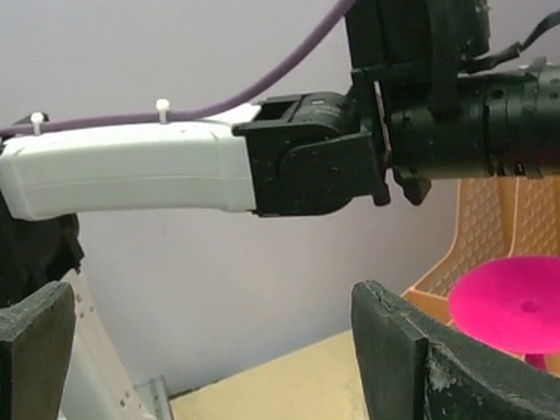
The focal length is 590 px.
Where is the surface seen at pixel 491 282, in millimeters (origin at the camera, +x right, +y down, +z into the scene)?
(109, 38, 317)

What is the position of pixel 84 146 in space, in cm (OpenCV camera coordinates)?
(-12.7, -4.2, 37.4)

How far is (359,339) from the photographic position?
0.475 ft

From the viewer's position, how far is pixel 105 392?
47.7 centimetres

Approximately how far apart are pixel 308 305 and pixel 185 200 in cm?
55.6

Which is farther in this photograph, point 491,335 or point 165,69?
point 165,69

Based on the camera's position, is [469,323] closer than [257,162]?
Yes

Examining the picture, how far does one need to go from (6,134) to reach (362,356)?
35.5cm

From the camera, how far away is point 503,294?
0.31 metres

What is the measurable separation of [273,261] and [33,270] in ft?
1.57

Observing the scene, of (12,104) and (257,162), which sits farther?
(12,104)

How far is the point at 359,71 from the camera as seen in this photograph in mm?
325

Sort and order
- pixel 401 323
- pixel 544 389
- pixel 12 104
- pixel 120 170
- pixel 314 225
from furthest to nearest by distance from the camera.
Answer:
pixel 314 225 → pixel 12 104 → pixel 120 170 → pixel 401 323 → pixel 544 389

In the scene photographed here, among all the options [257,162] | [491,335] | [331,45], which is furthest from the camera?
[331,45]

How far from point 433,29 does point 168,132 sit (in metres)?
0.16

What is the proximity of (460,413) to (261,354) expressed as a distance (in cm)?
84.1

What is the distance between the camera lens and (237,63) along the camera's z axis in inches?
30.44

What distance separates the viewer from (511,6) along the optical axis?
85.7cm

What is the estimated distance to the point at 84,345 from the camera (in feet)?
1.51

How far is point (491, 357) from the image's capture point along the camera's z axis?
0.10 meters

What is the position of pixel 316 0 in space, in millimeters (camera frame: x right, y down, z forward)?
(45, -270, 776)

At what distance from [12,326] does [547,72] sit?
28.7 cm

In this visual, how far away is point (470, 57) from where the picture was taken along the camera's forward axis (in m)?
0.31
